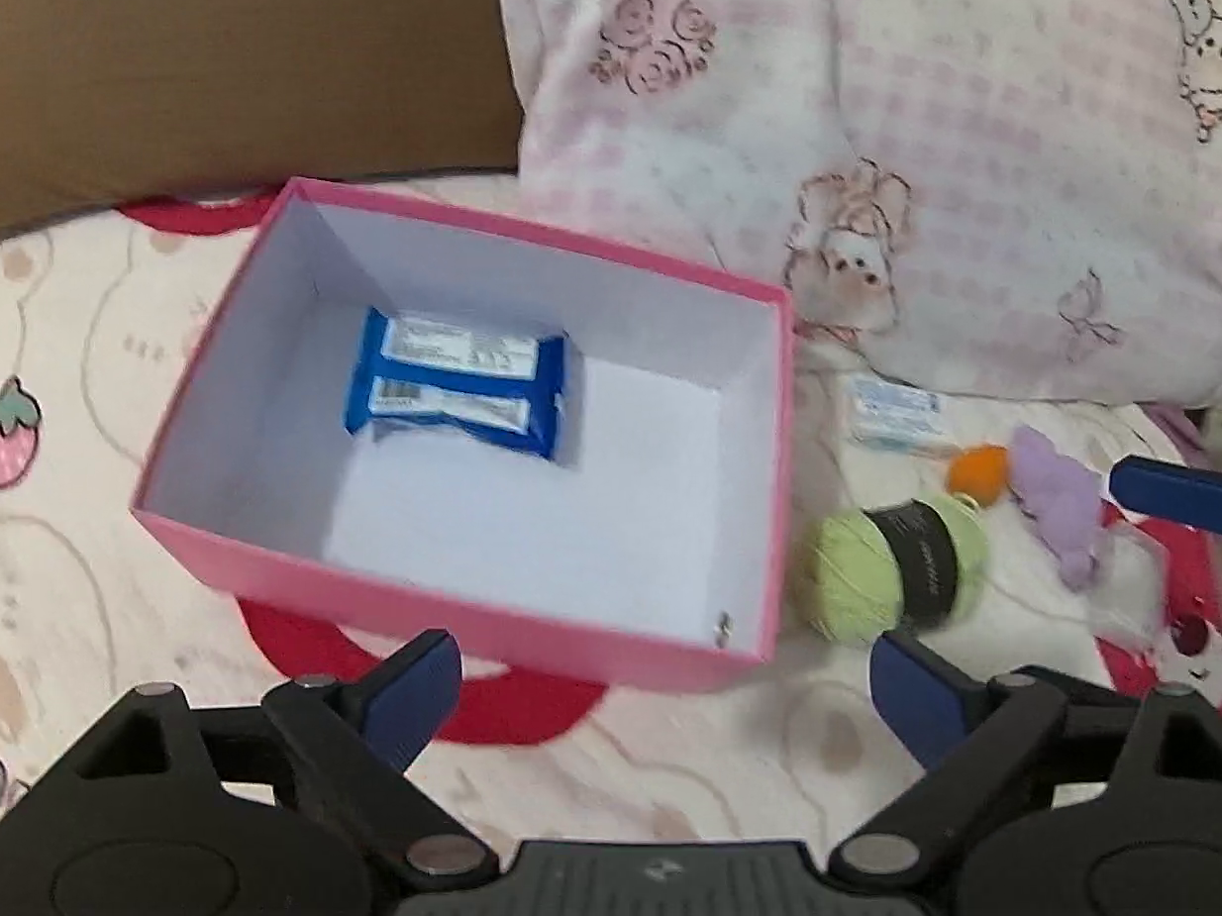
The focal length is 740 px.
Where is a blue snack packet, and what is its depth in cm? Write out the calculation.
Location: (421, 372)
Endpoints: (355, 370), (562, 399)
Span in pixels = sqrt((562 - 355)^2 + (399 - 370)^2) = 209 px
Physical span ≈ 12.2 cm
Depth = focal length * physical span / span in pixels = 740 * 12.2 / 209 = 43.2 cm
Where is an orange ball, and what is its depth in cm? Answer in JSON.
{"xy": [976, 475], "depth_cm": 46.7}
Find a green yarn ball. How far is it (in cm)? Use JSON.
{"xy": [845, 568], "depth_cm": 38.4}
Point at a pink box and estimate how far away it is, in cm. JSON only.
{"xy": [630, 556], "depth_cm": 41.8}
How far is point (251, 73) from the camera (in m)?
0.375
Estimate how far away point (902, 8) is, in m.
0.361
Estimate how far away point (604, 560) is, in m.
0.412
